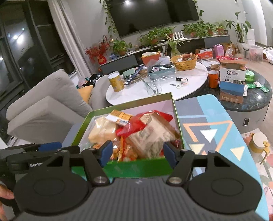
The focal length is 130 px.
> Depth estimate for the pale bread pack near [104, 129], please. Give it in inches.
Depth: 12.1 in.
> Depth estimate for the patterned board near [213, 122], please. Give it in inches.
Depth: 11.4 in.
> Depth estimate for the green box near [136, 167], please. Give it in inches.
Depth: 8.5 in.
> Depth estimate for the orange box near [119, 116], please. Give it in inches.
Depth: 13.2 in.
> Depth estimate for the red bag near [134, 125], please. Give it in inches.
Depth: 11.0 in.
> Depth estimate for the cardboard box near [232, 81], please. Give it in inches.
Depth: 19.1 in.
